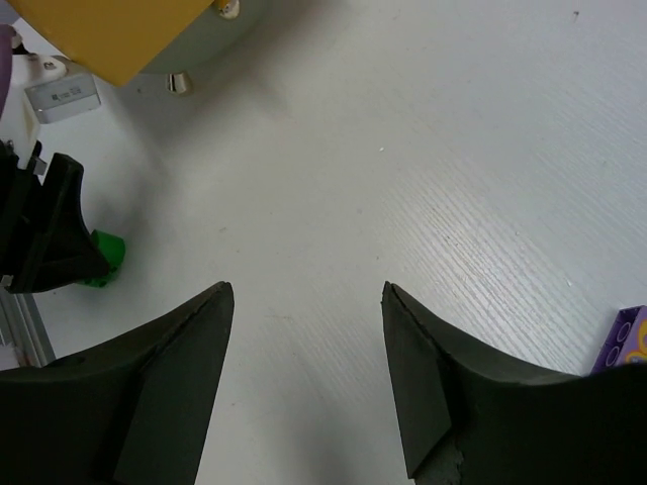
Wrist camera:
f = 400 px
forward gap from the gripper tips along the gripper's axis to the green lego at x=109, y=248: 14.4 centimeters
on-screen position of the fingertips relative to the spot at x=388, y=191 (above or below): Below
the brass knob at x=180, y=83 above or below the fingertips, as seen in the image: Above
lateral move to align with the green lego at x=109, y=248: Left by 19.0 centimeters
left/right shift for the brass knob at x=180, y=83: Left by 13.8 centimeters
